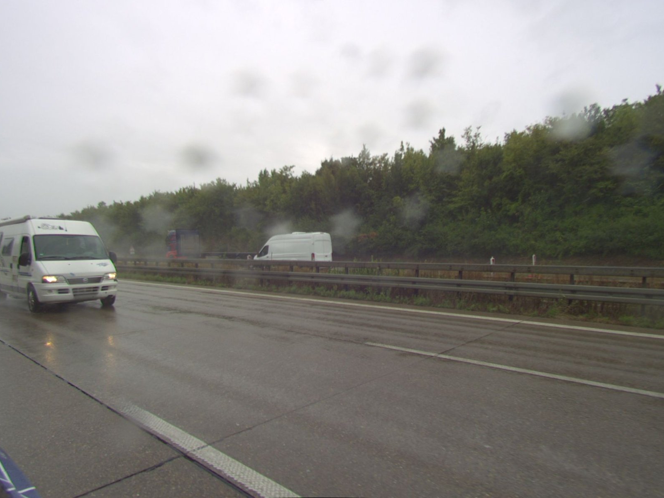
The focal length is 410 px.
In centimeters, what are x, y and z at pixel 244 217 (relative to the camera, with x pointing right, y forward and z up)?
(-1322, 6205, 461)

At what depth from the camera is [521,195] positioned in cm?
3509

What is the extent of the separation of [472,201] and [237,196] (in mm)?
38666

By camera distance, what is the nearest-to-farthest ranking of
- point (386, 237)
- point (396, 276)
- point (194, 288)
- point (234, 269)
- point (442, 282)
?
1. point (442, 282)
2. point (396, 276)
3. point (194, 288)
4. point (234, 269)
5. point (386, 237)

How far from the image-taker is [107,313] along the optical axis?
10.4 m

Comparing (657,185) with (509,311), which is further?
(657,185)

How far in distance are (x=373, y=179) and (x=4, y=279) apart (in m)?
39.9

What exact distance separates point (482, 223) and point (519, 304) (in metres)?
26.4

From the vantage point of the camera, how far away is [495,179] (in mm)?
37014

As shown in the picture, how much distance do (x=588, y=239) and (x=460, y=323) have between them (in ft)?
82.3

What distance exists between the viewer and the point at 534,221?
111 feet

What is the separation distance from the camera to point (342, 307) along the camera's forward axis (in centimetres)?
1141

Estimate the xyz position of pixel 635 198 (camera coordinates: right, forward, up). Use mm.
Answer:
(22623, 31461, 3682)

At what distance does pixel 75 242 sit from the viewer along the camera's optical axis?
13158mm

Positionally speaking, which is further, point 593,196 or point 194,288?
point 593,196

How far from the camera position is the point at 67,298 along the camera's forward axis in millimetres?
11720

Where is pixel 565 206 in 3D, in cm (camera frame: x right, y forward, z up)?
(1936, 3486, 339)

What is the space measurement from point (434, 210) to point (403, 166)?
7241 mm

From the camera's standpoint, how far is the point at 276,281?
1556cm

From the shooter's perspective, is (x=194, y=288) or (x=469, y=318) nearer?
(x=469, y=318)

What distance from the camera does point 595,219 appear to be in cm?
3092

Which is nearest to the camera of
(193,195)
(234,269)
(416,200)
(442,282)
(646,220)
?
(442,282)

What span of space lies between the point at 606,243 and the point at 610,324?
25.2 meters
